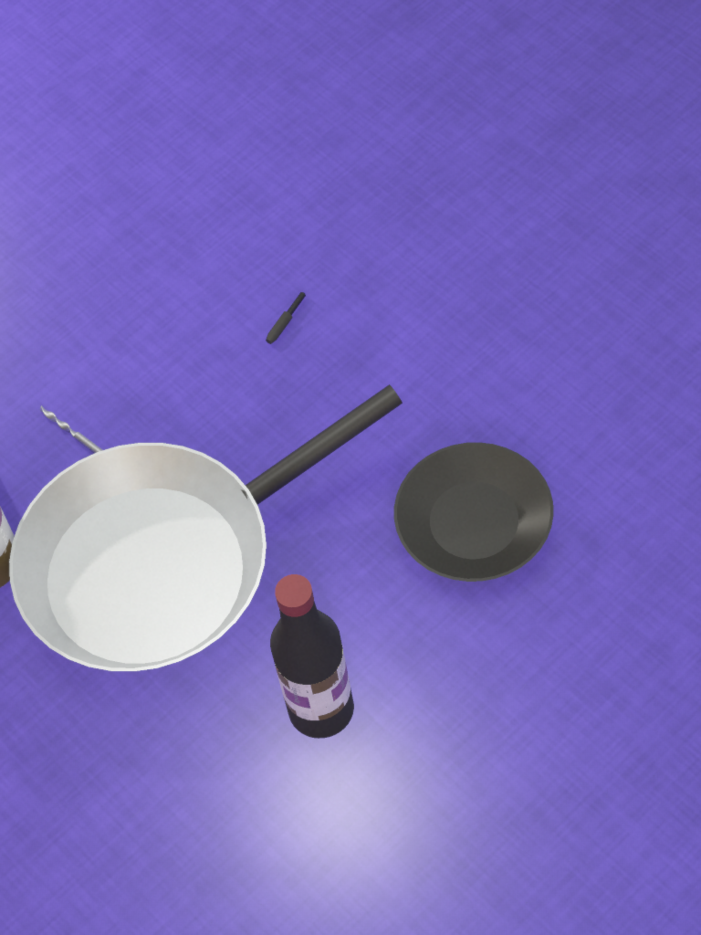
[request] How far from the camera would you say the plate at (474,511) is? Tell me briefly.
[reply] I'd say 1.93m.
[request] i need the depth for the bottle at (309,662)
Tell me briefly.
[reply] Estimated at 1.71m.
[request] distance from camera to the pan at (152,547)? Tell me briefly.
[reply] I'd estimate 1.94m.
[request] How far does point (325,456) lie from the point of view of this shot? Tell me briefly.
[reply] Its depth is about 1.93m.
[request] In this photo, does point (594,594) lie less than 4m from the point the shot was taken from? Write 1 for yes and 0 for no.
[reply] 1
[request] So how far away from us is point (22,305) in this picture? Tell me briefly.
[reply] Looks like 2.11m.
